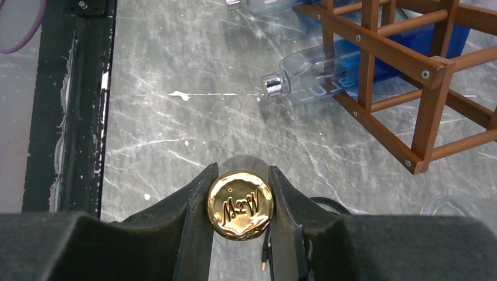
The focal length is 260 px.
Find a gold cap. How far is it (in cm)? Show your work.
Location: (240, 204)
Edge pixels: (240, 170), (240, 240)
Size in pixels = 240 - 170 = 70 px
Physical size ~ 2.8 cm
Depth = focal length * physical size / size in pixels = 260 * 2.8 / 70 = 10.4 cm
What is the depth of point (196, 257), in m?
0.09
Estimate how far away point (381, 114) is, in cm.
44.8
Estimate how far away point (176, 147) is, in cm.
42.4
